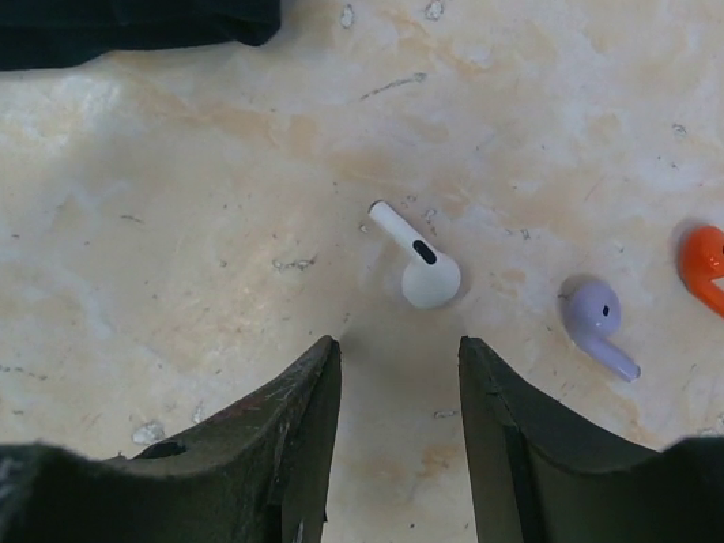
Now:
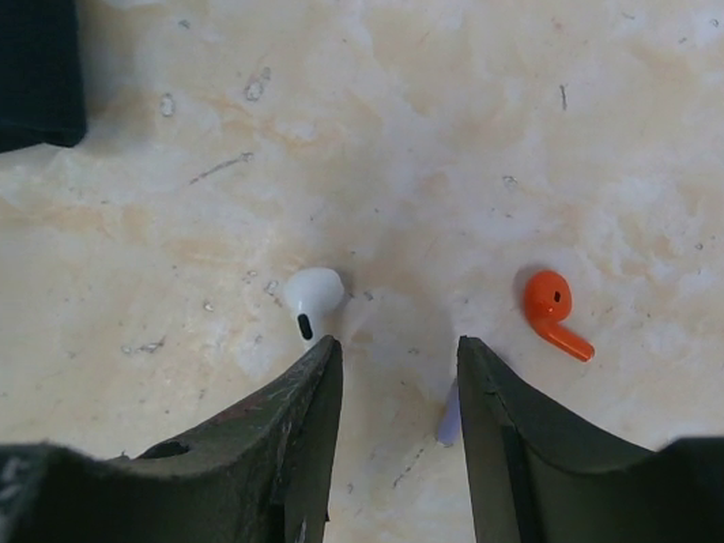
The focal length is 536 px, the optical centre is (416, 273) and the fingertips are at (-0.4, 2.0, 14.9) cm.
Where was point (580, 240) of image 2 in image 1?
out of view
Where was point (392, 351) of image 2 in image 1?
[542, 295]
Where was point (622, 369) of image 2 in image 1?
out of view
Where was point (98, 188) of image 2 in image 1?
[269, 95]
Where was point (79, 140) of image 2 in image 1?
[268, 39]
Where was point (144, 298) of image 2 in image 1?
[302, 213]
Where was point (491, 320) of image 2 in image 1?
[644, 272]
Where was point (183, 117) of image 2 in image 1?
[361, 30]
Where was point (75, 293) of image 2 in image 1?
[234, 200]
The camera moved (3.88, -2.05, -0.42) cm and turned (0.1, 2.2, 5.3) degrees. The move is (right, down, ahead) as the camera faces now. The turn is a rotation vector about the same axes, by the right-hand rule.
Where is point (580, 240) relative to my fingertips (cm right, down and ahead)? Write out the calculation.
Same point in image 1: out of view, so can't triangulate
Depth by eye ≈ 16.8 cm
Right of the camera = (x - centre x) * depth / focal length = (580 - 416) * 16.8 / 536 = 5.1 cm
Down from the camera = (y - centre y) * depth / focal length = (240 - 273) * 16.8 / 536 = -1.0 cm
Offset = (right, down, depth) - fingertips = (5.1, -1.0, 16.8) - (-0.4, 2.0, 14.9) = (5.5, -3.0, 1.9) cm
Between the fingers? no
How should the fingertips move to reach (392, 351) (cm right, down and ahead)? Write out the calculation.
Same point in image 1: (542, 295)
Lens distortion: small
Corrected for the turn = (542, 295) rotated by (-0.1, -2.2, -5.3) degrees = (522, 285)
Shift in x = 522 - 392 = 130 px
Pixels from centre = 522 - 416 = 106 px
Depth = (focal length * move right - pixels from centre * move ahead) / shift = (536 * 3.88 - 106 * (-0.42)) / 130 = (2079.68 - (-44.52)) / 130 = 2124.2 / 130 = 16.3 cm
Right of the camera = (x - centre x) * depth / focal length = (392 - 416) * 16.3 / 536 = -0.7 cm
Down from the camera = (y - centre y) * depth / focal length = (351 - 273) * 16.3 / 536 = 2.4 cm
Offset = (right, down, depth) - fingertips = (-0.7, 2.4, 16.3) - (-0.4, 2.0, 14.9) = (-0.3, 0.4, 1.4) cm
Between the fingers? maybe
